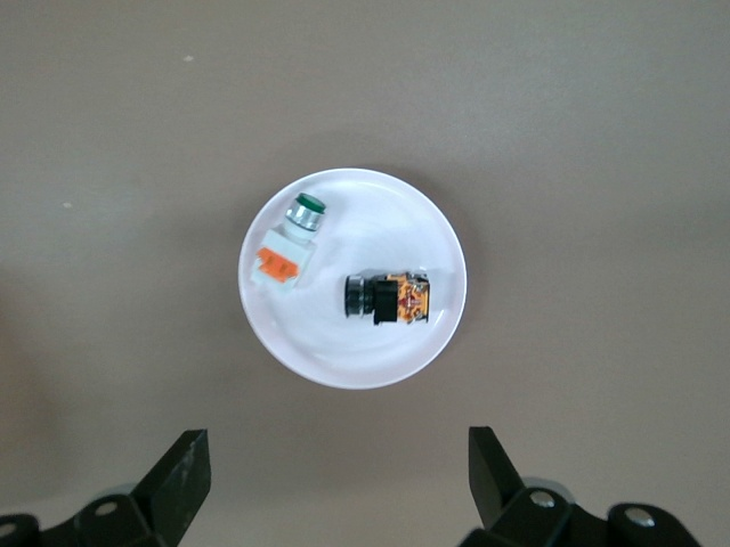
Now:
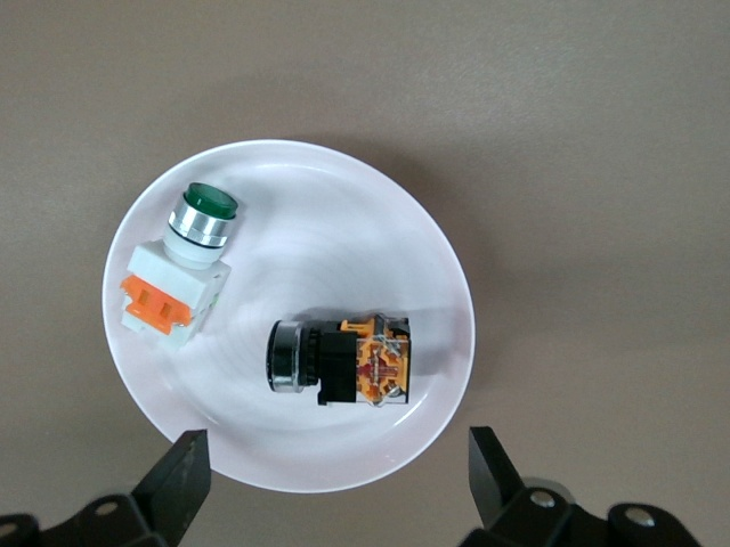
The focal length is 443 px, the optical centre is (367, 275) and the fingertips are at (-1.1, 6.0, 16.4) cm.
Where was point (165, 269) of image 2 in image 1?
[285, 243]
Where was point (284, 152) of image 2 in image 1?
[353, 175]
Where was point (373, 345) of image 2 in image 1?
[407, 287]
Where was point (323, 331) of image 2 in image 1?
[377, 280]
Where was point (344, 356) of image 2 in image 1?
[390, 293]
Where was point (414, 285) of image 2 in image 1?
[430, 253]
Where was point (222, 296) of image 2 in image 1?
[311, 263]
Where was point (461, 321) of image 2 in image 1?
[458, 275]
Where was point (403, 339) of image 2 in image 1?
[424, 283]
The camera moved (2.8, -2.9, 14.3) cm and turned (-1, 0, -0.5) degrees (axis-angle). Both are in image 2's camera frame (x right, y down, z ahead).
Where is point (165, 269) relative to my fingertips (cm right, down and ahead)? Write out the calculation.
In image 1: (285, 243)
Lens distortion: small
With the camera's turn undone = (285, 243) rotated by (1, 0, 0.5) degrees = (285, 235)
Parallax in x = 285 - 165 = 120 px
Pixels from centre = 285 - 367 = -82 px
Depth = (focal length * move right - pixels from centre * move ahead) / parallax = (443 * 2.8 - (-82) * 14.3) / 120 = (1240.4 - (-1172.6)) / 120 = 2413 / 120 = 20.1 cm
Right of the camera = (x - centre x) * depth / focal length = (165 - 367) * 20.1 / 443 = -9.2 cm
Down from the camera = (y - centre y) * depth / focal length = (269 - 275) * 20.1 / 443 = -0.3 cm
From the fingertips = (right, down, depth) - fingertips = (-9.2, -0.3, 20.1) - (-1.1, 6.0, 16.4) = (-8.1, -6.3, 3.7) cm
Would closing now pinch that exact spot? no
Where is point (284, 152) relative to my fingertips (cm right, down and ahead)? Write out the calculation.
In image 1: (353, 175)
Lens distortion: small
With the camera's turn undone = (353, 175) rotated by (1, 0, 0.5) degrees = (354, 167)
Parallax in x = 354 - 284 = 70 px
Pixels from centre = 354 - 367 = -13 px
Depth = (focal length * move right - pixels from centre * move ahead) / parallax = (443 * 2.8 - (-13) * 14.3) / 70 = (1240.4 - (-185.9)) / 70 = 1426.3 / 70 = 20.4 cm
Right of the camera = (x - centre x) * depth / focal length = (284 - 367) * 20.4 / 443 = -3.8 cm
Down from the camera = (y - centre y) * depth / focal length = (152 - 275) * 20.4 / 443 = -5.7 cm
From the fingertips = (right, down, depth) - fingertips = (-3.8, -5.7, 20.4) - (-1.1, 6.0, 16.4) = (-2.7, -11.7, 4.0) cm
Would closing now pinch that exact spot? no
